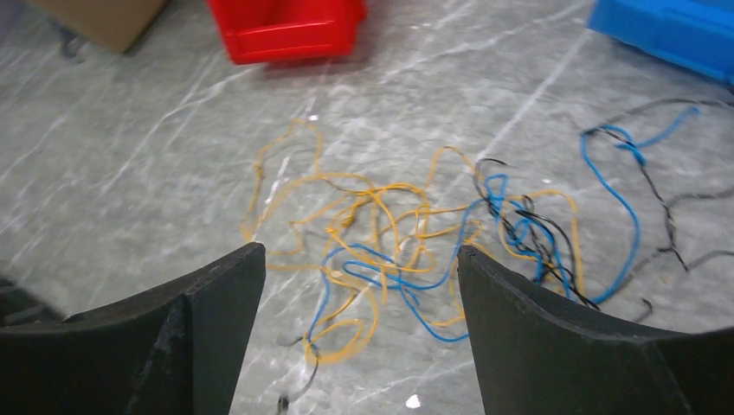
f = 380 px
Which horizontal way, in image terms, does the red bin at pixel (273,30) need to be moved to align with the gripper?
Right.
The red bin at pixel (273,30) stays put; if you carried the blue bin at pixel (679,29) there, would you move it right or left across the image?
Left.
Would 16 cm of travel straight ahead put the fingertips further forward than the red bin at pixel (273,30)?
No.
